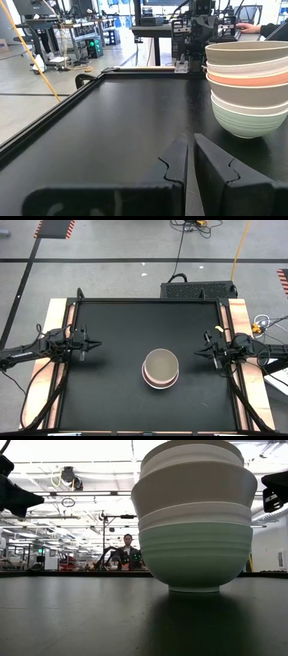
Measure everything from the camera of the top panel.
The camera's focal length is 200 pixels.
the mint-green bowl at (249,122) left or right of hand = right
forward gap from fingertips along the gripper's axis to the mint-green bowl at (249,122) (mm) = 201
